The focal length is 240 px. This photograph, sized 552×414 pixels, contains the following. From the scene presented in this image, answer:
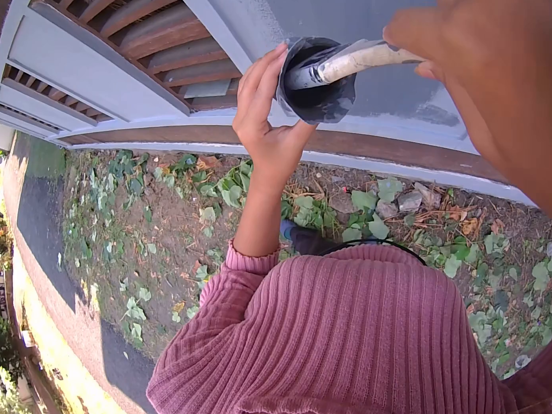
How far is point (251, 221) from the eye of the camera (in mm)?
295

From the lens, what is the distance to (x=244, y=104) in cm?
19.5

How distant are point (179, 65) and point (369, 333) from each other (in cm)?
77.1

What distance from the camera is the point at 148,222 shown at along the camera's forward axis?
65.64 inches

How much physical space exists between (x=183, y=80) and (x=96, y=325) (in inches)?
97.55

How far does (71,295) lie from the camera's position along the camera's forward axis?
1983 millimetres

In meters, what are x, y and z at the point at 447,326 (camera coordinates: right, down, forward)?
(0.151, 0.106, 0.156)

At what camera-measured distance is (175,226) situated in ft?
5.177

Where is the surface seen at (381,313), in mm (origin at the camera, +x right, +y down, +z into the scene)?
(93, 95, 187)

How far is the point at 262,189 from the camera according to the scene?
0.856ft

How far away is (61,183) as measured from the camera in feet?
7.433

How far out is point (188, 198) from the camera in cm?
155.0

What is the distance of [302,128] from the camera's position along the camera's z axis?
0.698 ft

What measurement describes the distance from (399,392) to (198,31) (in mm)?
675

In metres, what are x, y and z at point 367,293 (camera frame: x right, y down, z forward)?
(0.086, 0.082, 0.210)
